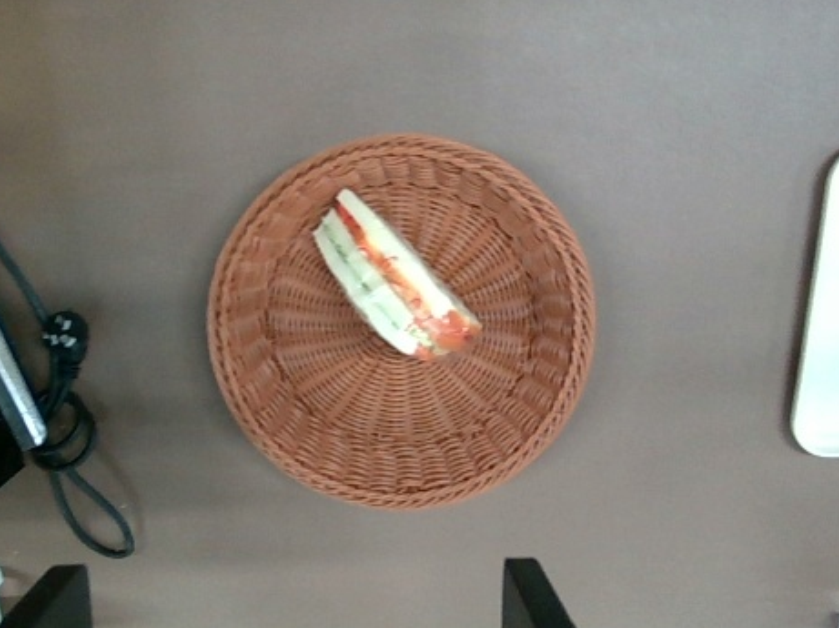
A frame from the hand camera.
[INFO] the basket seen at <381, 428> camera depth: 60.3 cm
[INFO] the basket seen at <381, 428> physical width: 29.3 cm
